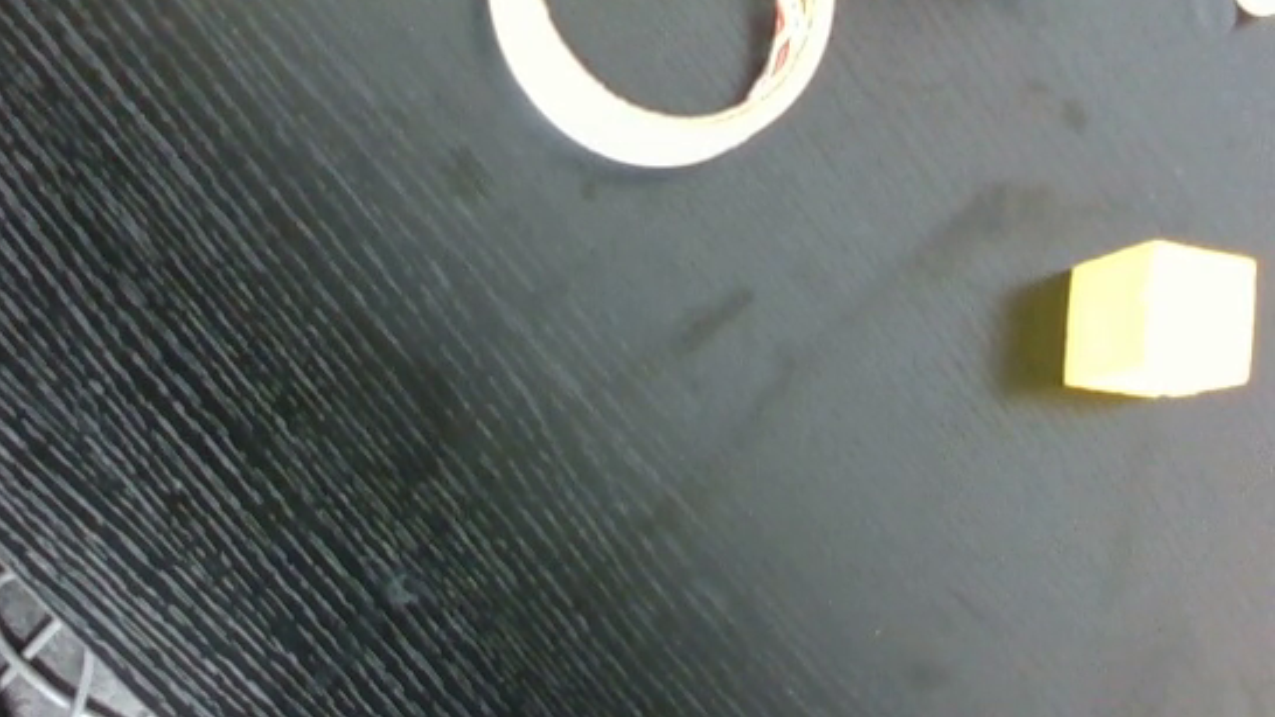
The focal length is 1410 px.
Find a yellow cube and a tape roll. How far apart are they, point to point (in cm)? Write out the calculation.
Yellow cube: at (1159, 311), depth ≈ 40.9 cm
Tape roll: at (617, 129), depth ≈ 38.5 cm
Gap across the image ≈ 16.4 cm
Depth gap = 40.9 - 38.5 = 2.4 cm
Total distance = √(gap across the image² + depth gap²) = √(16.4² + 2.4²) = 16.6 cm
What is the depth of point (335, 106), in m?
0.371
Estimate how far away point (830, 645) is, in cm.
41.2
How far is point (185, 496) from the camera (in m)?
0.354
